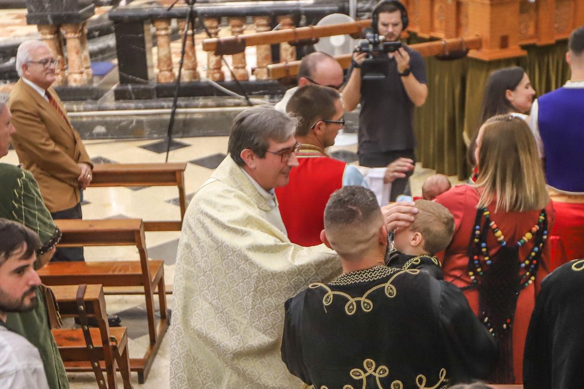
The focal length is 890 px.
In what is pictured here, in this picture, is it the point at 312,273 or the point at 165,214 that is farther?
the point at 165,214

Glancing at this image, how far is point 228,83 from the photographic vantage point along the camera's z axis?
8838 mm

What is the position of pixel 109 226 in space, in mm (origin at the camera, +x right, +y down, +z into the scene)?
(-897, 156, 4365)

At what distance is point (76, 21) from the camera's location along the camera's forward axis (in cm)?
857

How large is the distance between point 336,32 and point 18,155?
2653 mm

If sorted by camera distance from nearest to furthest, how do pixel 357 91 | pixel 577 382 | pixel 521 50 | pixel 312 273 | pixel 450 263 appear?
1. pixel 577 382
2. pixel 312 273
3. pixel 450 263
4. pixel 357 91
5. pixel 521 50

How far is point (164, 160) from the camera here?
7609mm

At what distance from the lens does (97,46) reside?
11.1 metres

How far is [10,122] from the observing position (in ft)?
12.4

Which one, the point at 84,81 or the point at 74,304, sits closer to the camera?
the point at 74,304

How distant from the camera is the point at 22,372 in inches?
83.4

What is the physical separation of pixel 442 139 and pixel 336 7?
9.19 feet

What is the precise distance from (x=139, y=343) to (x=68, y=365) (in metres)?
0.40

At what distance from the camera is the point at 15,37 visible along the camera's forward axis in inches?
450

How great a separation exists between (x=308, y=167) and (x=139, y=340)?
202cm

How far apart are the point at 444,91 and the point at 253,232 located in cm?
431

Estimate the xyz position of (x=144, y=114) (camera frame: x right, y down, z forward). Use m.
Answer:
(-1.41, -0.76, 8.55)

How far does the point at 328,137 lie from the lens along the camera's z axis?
3.26m

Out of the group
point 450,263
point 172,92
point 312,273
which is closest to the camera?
point 312,273

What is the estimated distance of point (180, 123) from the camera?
8.42 metres

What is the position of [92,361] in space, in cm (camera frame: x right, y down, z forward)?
(-84, 71, 374)

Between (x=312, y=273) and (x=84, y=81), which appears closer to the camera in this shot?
(x=312, y=273)

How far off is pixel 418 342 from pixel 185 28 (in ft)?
18.4
